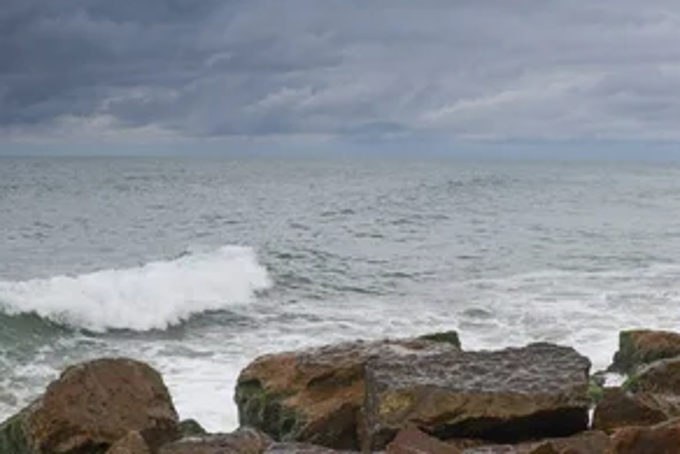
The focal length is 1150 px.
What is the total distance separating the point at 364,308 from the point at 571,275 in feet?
26.4

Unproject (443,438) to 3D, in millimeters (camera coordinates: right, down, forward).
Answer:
(733, 1510, 8274)

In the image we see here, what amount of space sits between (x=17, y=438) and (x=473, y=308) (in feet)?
49.3

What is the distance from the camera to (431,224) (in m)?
49.1

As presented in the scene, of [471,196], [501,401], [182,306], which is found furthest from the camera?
[471,196]

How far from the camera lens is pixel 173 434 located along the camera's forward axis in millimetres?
9495

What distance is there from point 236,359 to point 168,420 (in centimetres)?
838

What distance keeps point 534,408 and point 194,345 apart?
1220 cm

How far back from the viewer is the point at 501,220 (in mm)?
53119

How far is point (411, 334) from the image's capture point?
65.2ft

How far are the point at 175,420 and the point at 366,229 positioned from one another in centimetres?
3623

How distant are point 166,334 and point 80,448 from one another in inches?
499

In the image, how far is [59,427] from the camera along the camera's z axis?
906 cm

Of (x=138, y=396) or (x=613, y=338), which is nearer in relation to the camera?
(x=138, y=396)

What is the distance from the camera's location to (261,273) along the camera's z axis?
28.5m

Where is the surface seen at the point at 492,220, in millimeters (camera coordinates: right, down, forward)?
(6802, -291, 52761)

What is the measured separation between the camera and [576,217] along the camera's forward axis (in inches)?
2200

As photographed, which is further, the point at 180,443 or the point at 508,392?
the point at 508,392

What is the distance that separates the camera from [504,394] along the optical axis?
8.38m

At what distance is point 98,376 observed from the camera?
371 inches

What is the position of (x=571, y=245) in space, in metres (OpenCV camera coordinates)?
(7.76, 0.65, 39.79)

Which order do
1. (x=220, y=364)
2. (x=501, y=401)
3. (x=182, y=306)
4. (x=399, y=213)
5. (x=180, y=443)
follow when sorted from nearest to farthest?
(x=180, y=443), (x=501, y=401), (x=220, y=364), (x=182, y=306), (x=399, y=213)

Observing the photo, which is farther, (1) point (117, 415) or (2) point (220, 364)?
(2) point (220, 364)
